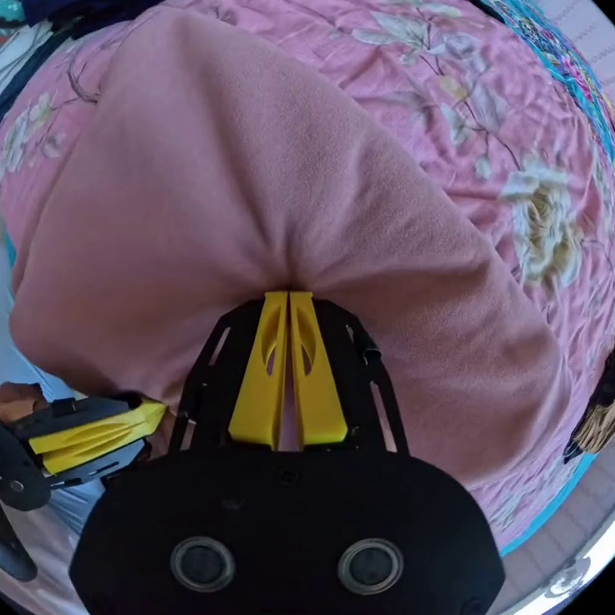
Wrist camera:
Taking depth into account, the point at <350, 420> and the point at <339, 421> are 0.4 centimeters apart.
The straight-line distance between the point at <363, 427> and the point at <228, 416> is 4.0 centimeters.
Of the point at <228, 416> and the point at <461, 181>, nearest the camera position is the point at <228, 416>.
The point at <350, 420> has a depth from the camera of 6.6 centimeters.
The actual distance between the point at <487, 228> and the point at <461, 181> is close to 4.7 centimeters.
The point at <363, 427> lies at roughly 6.4 centimeters from the camera.
Of the point at <234, 423> and the point at <487, 228>, the lower depth value goes to the point at <234, 423>.
